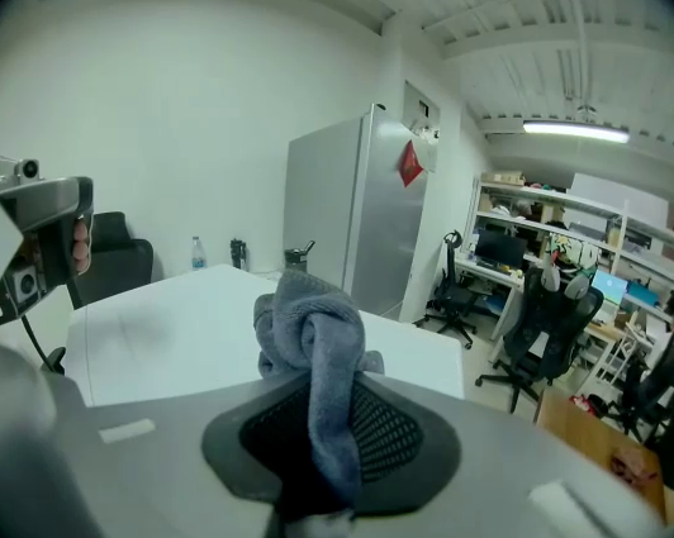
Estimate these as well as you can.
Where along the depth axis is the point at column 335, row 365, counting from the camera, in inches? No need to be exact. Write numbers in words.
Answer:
Three inches.
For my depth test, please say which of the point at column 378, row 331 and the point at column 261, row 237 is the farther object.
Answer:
The point at column 261, row 237.
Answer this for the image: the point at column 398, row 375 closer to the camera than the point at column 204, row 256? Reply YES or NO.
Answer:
YES.
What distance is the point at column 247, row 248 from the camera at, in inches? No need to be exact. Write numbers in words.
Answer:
Forty-one inches.
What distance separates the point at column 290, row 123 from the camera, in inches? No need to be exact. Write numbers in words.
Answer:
Thirty-seven inches.
